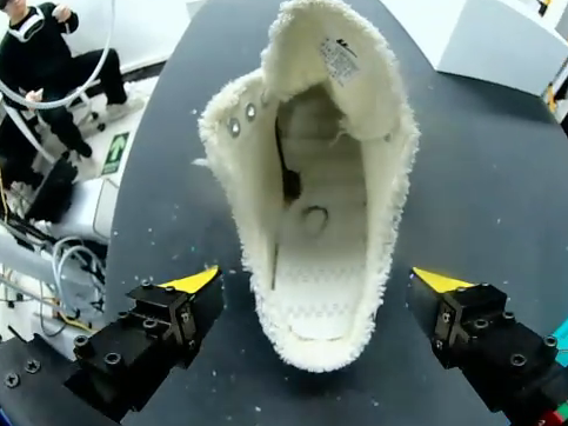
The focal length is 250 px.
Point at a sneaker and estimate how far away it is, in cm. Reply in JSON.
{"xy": [326, 300], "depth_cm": 14.7}
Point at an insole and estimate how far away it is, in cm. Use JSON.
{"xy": [321, 260], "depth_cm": 16.1}
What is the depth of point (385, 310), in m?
0.16
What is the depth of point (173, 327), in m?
0.06
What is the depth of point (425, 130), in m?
0.24
